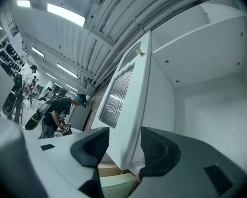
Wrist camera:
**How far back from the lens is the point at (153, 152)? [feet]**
0.2ft

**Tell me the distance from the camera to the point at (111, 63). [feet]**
4.8ft

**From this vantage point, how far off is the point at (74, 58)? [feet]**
6.7ft

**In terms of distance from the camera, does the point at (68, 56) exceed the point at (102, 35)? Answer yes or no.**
yes

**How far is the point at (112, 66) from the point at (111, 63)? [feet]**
0.3ft

